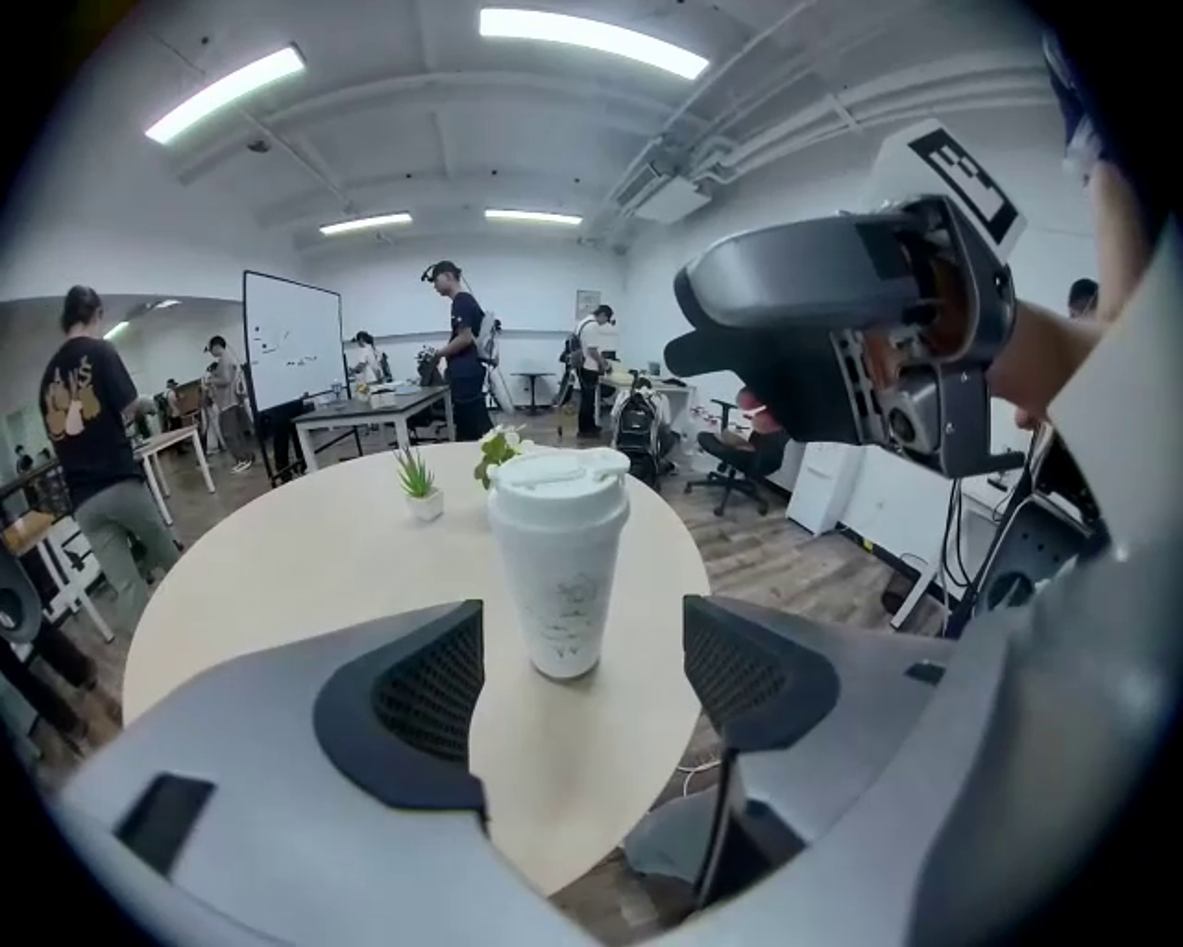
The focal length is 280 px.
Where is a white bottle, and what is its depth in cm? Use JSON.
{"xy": [557, 504], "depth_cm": 13.4}
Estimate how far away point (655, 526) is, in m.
0.443
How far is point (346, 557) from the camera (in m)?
0.325
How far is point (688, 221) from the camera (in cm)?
281.3
